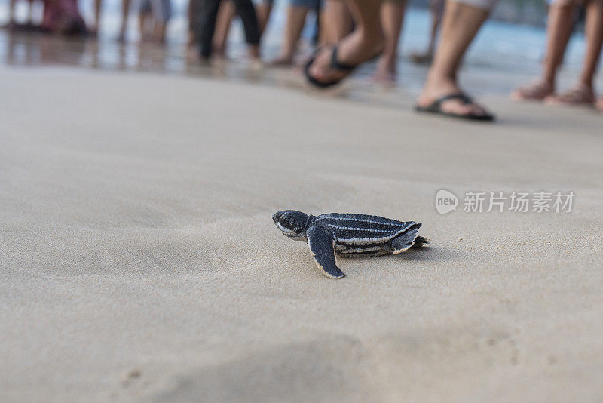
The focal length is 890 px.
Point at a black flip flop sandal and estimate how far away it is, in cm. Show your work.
Location: (454, 96)
Endpoints: (416, 105), (494, 115)
Apparent size = √((494 - 416)² + (115 - 105)²) = 79 px
Physical size ≈ 25.0 cm
Distance from the camera = focal length × physical size / apparent size = 890 × 25.0 / 79 = 281.6 cm
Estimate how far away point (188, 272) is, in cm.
138.0
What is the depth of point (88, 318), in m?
1.219
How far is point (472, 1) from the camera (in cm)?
269.8
